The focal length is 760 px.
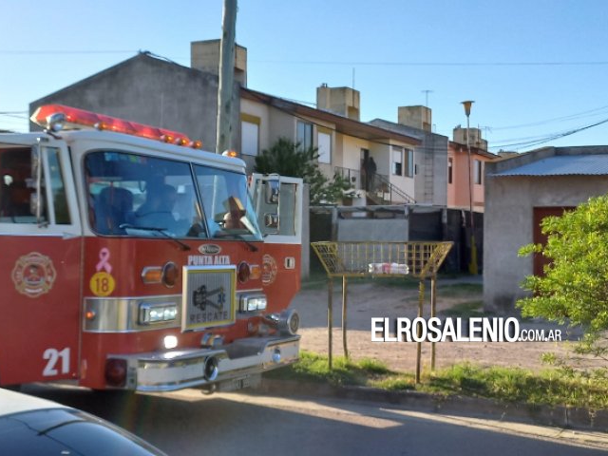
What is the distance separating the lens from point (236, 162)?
8194 mm

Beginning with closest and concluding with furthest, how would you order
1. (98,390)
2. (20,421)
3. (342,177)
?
(20,421) → (98,390) → (342,177)

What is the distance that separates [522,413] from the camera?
25.5ft

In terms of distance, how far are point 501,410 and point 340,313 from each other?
29.4 feet

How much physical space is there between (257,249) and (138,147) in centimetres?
183

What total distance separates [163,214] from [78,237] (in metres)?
0.87

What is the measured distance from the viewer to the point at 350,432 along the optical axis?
7227 mm

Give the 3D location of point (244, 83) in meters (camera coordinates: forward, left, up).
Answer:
(31.04, 2.42, 5.90)

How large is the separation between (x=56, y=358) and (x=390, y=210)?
815 inches

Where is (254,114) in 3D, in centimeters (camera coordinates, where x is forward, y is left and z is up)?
(2872, 188, 428)

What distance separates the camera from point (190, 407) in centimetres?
832

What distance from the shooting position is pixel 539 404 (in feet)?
25.4

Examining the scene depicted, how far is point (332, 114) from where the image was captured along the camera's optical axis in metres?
31.6

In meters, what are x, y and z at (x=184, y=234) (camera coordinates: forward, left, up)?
(7.03, 1.10, -0.06)

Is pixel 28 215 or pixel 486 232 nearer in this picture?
pixel 28 215

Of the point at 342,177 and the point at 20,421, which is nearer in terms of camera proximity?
the point at 20,421

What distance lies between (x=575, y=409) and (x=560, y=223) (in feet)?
6.08

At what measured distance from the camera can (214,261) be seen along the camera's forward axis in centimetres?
726

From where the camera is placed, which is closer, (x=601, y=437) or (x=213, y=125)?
(x=601, y=437)

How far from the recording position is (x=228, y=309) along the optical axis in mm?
7421

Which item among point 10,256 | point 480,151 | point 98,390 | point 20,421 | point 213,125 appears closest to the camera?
point 20,421

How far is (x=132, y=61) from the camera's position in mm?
28285

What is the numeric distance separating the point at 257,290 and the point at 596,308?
3374 millimetres
